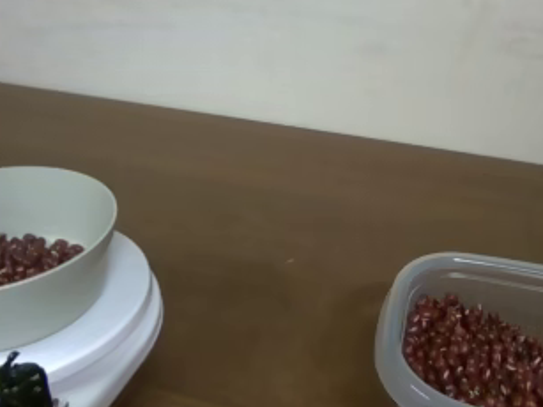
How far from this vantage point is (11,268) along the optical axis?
1.090 ft

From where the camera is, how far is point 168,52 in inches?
25.77

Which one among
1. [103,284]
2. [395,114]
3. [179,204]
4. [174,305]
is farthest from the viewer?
[395,114]

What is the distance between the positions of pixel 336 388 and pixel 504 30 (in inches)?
15.50

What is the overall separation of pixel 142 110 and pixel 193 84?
6.7 centimetres

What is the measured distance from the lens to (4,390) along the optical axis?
0.086 m

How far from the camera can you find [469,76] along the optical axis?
565mm

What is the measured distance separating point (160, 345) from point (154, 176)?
220 mm

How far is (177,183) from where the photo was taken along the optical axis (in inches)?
20.76

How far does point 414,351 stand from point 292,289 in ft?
0.461

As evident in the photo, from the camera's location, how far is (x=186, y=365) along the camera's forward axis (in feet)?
1.111

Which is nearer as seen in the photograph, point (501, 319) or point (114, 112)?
point (501, 319)

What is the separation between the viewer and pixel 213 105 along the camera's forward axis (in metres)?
0.669

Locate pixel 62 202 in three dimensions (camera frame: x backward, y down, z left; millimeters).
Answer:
(-356, -1, 122)

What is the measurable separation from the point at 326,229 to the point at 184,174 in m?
0.154

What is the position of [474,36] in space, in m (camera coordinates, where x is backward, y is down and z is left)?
(-0.545, -0.166, -0.202)

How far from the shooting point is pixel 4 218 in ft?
1.183

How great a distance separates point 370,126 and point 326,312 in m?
0.298

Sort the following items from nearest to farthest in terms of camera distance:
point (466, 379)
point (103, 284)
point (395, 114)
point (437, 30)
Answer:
1. point (466, 379)
2. point (103, 284)
3. point (437, 30)
4. point (395, 114)

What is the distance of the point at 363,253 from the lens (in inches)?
17.25

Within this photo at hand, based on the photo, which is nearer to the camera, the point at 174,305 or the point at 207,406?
the point at 207,406

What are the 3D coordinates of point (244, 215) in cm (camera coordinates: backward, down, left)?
(-48.4, 0.9, 2.0)
